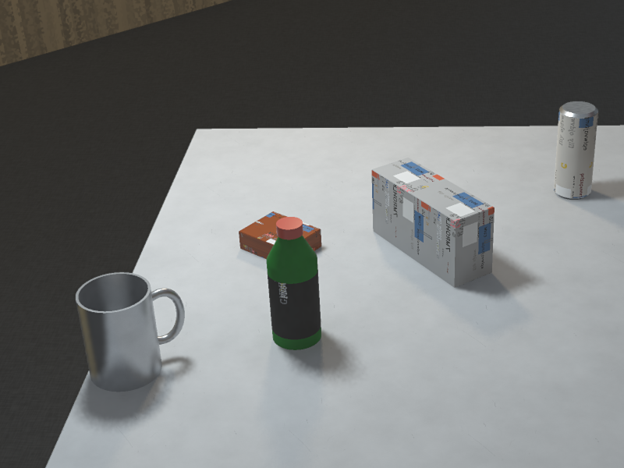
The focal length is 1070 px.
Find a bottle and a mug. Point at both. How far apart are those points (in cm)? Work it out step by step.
Bottle: at (293, 288), depth ≈ 121.7 cm
Mug: at (123, 331), depth ≈ 117.0 cm
Offset across the image ≈ 19.0 cm
Depth offset = 121.7 − 117.0 = 4.7 cm
Total distance = √(offset across the image² + depth offset²) = √(19.0² + 4.7²) = 19.6 cm
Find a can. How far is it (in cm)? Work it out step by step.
Position in the image: (576, 150)
Edges: (572, 199), (579, 101)
Size in pixels = √((579 − 572)² + (199 − 101)²) = 98 px
Real size ≈ 14.1 cm
Distance = focal length × real size ÷ size in pixels = 1070 × 14.1 ÷ 98 = 153.9 cm
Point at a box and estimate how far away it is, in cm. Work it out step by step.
Position in the image: (433, 221)
Edges: (410, 256), (452, 184)
Size in pixels = √((452 − 410)² + (256 − 184)²) = 83 px
Real size ≈ 11.2 cm
Distance = focal length × real size ÷ size in pixels = 1070 × 11.2 ÷ 83 = 144.4 cm
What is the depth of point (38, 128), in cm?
365.6
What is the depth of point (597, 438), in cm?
109.9
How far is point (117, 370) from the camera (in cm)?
119.3
